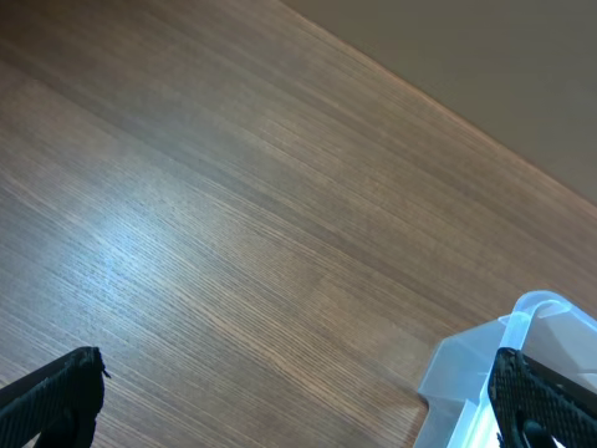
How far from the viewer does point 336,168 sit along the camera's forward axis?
445 mm

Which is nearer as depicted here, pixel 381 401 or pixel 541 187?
pixel 381 401

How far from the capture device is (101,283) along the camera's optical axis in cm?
35.6

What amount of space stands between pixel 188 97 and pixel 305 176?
6.06 inches

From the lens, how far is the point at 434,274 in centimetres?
42.2

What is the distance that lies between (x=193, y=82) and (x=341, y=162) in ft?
0.612

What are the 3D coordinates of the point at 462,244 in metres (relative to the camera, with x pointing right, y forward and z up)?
(0.180, 0.441, -0.023)

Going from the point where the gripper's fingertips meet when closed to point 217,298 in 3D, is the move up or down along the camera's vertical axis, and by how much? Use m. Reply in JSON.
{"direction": "down", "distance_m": 0.034}

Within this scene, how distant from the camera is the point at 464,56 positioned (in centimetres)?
44.0

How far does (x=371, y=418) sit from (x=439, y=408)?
0.062m

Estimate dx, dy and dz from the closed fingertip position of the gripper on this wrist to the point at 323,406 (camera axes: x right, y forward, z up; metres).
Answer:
(0.023, 0.260, -0.127)

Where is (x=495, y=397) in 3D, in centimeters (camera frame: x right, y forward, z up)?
(4.6, 9.3, -4.0)

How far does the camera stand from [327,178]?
1.437 ft

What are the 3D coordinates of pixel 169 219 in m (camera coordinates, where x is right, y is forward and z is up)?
(-0.123, 0.388, 0.004)

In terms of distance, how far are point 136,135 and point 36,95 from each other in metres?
0.107

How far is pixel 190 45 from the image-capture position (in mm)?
466

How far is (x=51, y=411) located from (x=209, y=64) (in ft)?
1.465

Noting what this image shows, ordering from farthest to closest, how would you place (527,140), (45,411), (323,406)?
(527,140) > (323,406) > (45,411)

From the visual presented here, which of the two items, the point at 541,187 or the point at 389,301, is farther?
the point at 541,187

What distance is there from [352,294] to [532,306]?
0.534 feet

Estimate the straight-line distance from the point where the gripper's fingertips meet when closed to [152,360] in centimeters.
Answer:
28.8

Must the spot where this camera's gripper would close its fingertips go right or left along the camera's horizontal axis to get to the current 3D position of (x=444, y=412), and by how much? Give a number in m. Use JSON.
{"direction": "right", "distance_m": 0.118}

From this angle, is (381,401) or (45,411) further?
(381,401)

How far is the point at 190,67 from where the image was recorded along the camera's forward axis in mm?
455

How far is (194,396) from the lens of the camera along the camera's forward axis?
33.8 cm

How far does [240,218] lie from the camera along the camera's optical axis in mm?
402

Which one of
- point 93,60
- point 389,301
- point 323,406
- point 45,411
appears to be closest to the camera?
point 45,411
